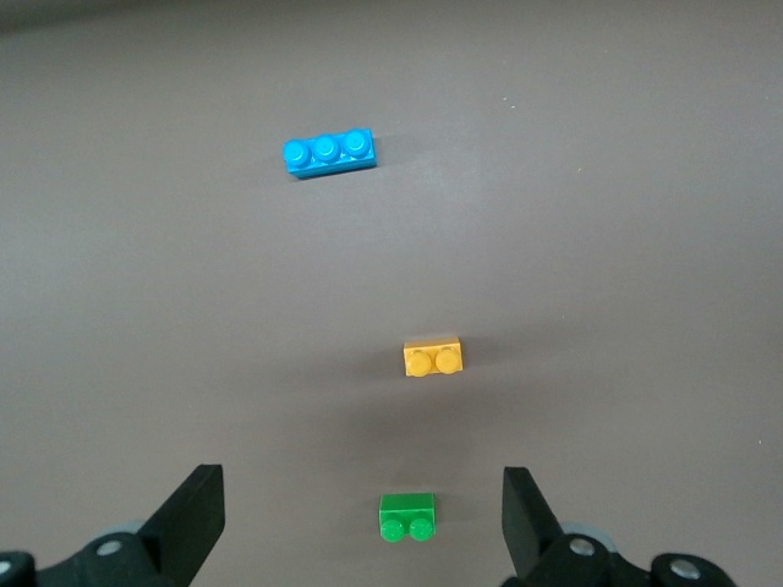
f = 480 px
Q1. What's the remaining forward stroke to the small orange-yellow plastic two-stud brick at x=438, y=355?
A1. 34.2 centimetres.

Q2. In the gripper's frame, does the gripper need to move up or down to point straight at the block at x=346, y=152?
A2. Up.

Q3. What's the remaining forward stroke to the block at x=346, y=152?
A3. 35.1 centimetres.

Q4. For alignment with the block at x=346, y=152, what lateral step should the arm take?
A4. 4.1 centimetres to the left.

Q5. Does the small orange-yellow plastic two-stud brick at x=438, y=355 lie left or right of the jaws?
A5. Right.

